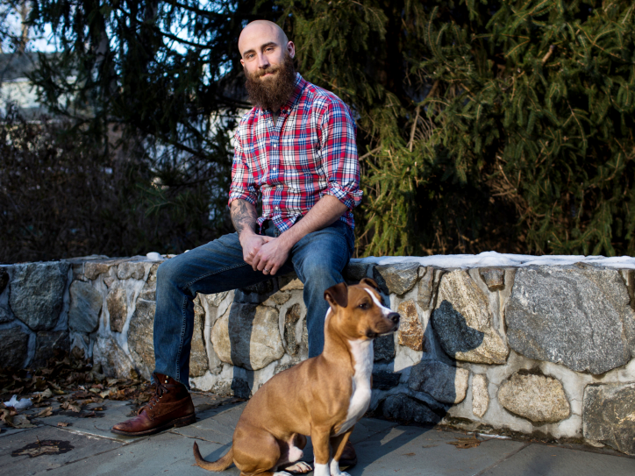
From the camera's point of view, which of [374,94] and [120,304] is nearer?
[120,304]

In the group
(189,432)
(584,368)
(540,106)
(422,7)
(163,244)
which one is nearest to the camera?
(584,368)

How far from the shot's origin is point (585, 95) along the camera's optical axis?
13.7 ft

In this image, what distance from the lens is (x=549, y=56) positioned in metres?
4.15

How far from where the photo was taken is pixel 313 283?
268cm

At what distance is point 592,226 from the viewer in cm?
447

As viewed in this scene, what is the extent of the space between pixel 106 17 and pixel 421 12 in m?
2.85

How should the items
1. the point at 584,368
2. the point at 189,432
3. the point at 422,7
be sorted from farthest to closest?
the point at 422,7
the point at 189,432
the point at 584,368

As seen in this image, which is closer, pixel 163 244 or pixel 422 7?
pixel 422 7

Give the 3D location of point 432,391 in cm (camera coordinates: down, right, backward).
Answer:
(82, 62, -296)

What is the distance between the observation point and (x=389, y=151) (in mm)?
4967

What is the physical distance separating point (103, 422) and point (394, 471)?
1.80 m

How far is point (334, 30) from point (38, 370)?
11.8 feet

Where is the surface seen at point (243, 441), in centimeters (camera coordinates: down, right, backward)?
(84, -30, -230)

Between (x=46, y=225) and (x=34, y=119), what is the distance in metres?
1.82

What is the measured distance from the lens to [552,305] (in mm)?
2609

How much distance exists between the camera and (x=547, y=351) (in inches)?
103

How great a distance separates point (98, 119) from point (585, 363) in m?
5.28

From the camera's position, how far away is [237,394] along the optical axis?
3.71 m

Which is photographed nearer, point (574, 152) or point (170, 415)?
point (170, 415)

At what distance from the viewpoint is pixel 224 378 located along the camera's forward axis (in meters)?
3.79

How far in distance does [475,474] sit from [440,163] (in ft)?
9.99

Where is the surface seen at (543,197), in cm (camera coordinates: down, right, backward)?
(-34, 189, -458)
